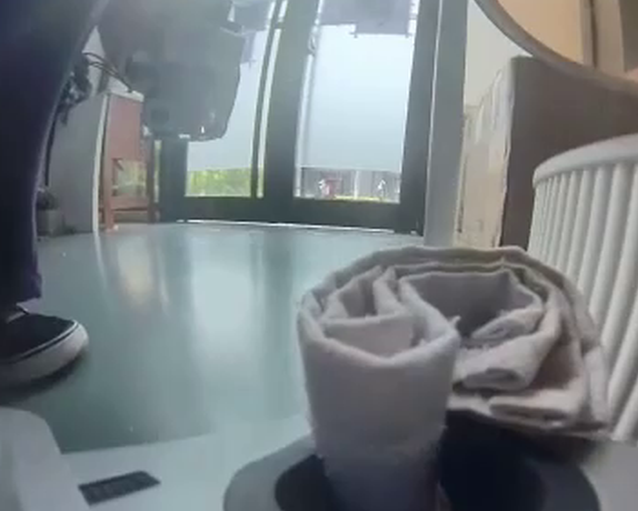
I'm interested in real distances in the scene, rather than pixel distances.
The point at (248, 202) and the point at (364, 100) are 0.9 m apart.
Measured from the camera, the point at (620, 64) is 0.7 m away.
Measured from the camera, the closer of the point at (248, 202) and the point at (364, 100) is the point at (364, 100).
A string stretched from the point at (364, 153) to the point at (620, 64) would measure 1.5 m.
